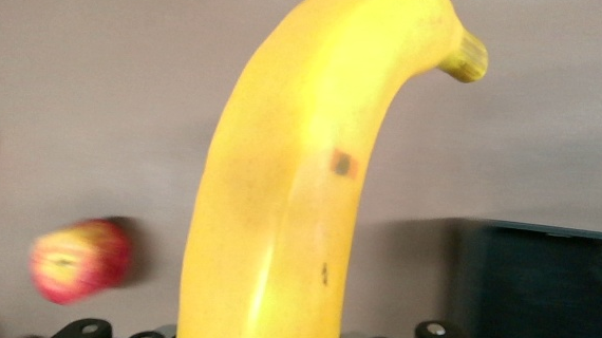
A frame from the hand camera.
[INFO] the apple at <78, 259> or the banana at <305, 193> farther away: the apple
